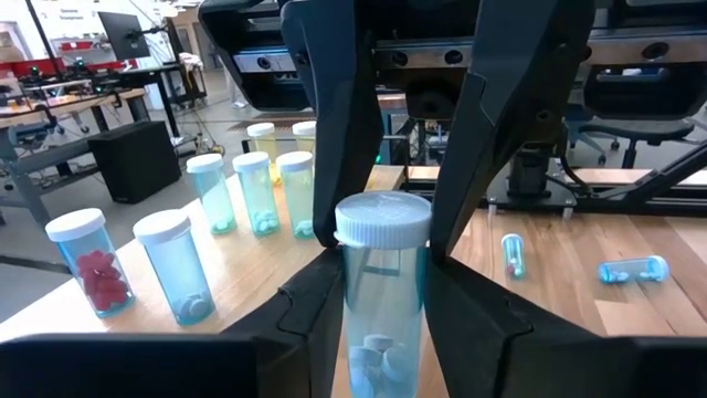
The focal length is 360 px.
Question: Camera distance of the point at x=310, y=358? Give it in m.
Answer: 0.056 metres

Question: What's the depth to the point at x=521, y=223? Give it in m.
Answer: 0.527 metres

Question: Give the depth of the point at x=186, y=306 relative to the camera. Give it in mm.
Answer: 194 millimetres

